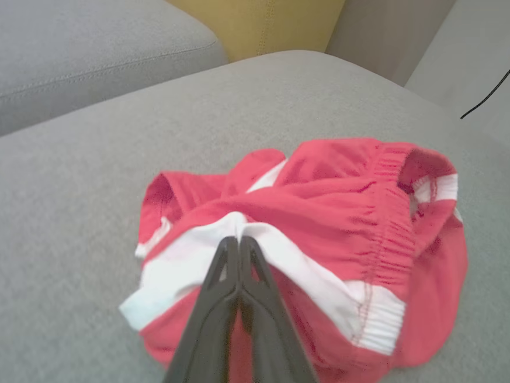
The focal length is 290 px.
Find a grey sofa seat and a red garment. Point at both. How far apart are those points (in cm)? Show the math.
Grey sofa seat: pixel (2, 266), depth ≈ 13.6 cm
Red garment: pixel (342, 202), depth ≈ 12.0 cm
Gap across the image ≈ 16.2 cm
Depth gap = 13.6 - 12.0 = 1.6 cm
Distance = √(gap across the image² + depth gap²) = √(16.2² + 1.6²) = 16.3 cm
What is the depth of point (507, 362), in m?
0.178
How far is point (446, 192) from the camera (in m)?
0.179
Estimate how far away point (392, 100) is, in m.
0.405
